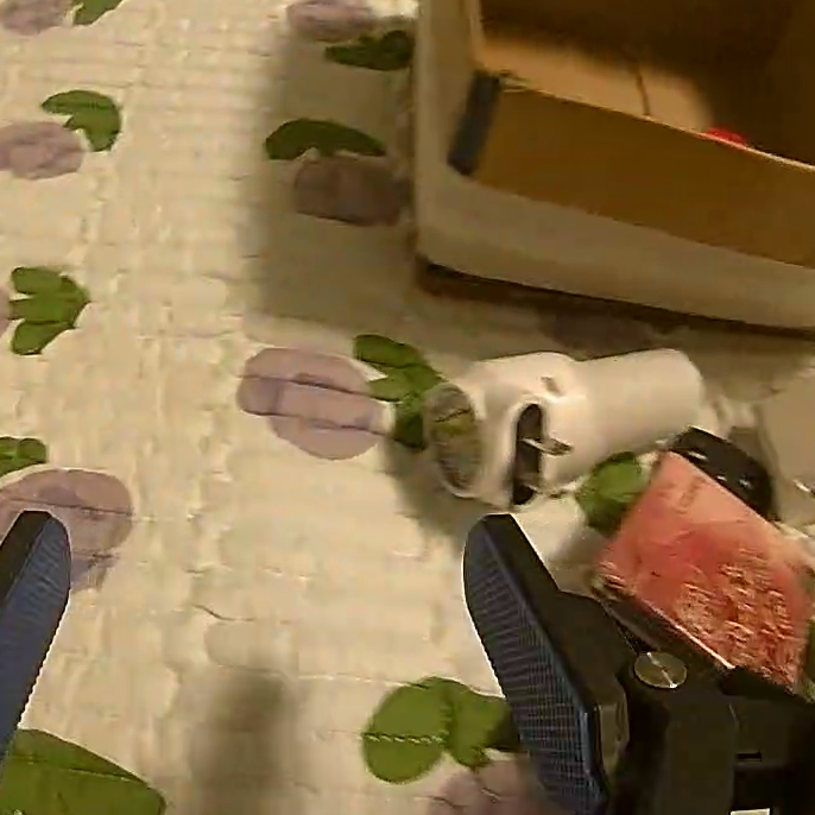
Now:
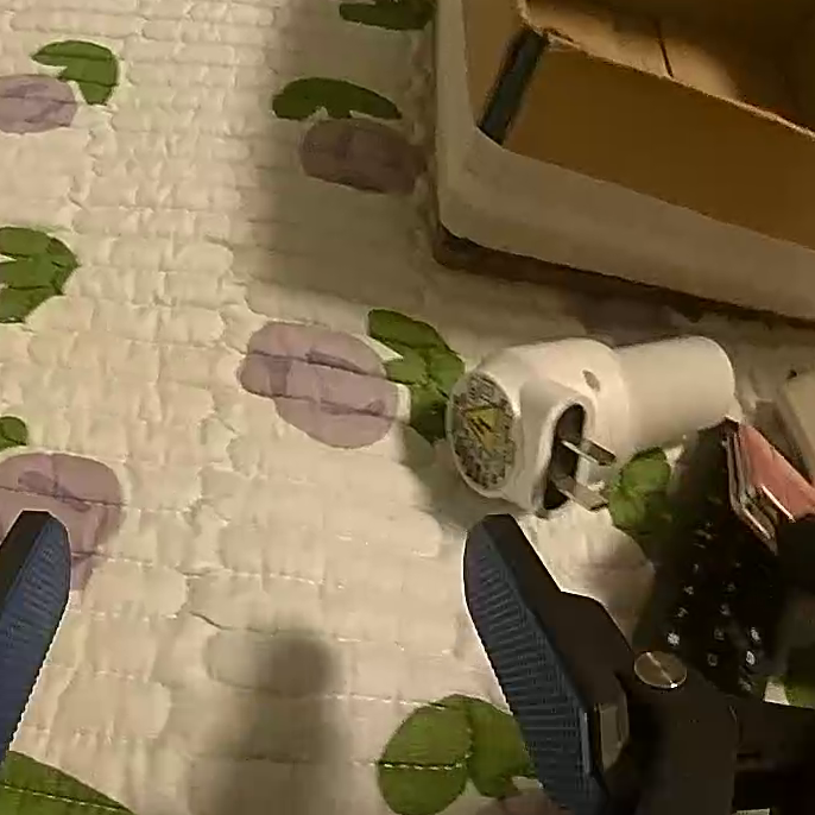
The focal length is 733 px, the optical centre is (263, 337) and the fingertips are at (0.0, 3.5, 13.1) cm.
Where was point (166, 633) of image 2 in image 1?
[173, 624]
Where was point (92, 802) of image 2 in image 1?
[106, 773]
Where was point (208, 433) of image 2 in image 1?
[209, 448]
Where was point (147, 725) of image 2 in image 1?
[156, 704]
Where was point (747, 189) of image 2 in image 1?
[702, 208]
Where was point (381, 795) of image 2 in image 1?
[365, 763]
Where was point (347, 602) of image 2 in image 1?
[335, 596]
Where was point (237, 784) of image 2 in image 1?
[237, 755]
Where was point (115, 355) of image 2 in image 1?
[124, 381]
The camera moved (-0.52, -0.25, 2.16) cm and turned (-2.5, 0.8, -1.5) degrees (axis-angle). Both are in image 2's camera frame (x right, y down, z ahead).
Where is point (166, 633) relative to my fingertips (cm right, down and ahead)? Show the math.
In image 1: (173, 624)
Lens distortion: noticeable, but triangulation still works here
Corrected for the turn = (173, 624) rotated by (2.5, -0.8, 1.5) degrees = (157, 586)
Parallax in y = 586 − 633 = -47 px
Pixels from centre = 586 − 337 = 249 px
Depth = (focal length × move down − pixels from centre × move ahead) / parallax = (733 × (-0.25) − 249 × 2.16) / (-47) = (-183.25 − 537.84) / (-47) = -721.09 / (-47) = 15.3 cm
Right of the camera ≈ -2.2 cm
Down from the camera ≈ 6.6 cm
Offset = (right, down, depth) − fingertips = (-2.2, 6.6, 15.3) − (0.0, 3.5, 13.1) = (-2.2, 3.1, 2.2) cm
Would the fingertips close on that exact spot? no
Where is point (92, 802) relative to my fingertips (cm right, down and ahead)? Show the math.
In image 1: (106, 773)
Lens distortion: too large to triangulate
Depth ≈ 12.0 cm
Right of the camera ≈ -3.4 cm
Down from the camera ≈ 9.1 cm
Offset = (right, down, depth) − fingertips = (-3.4, 9.1, 12.0) − (0.0, 3.5, 13.1) = (-3.4, 5.6, -1.1) cm
Would the fingertips close on that exact spot? no
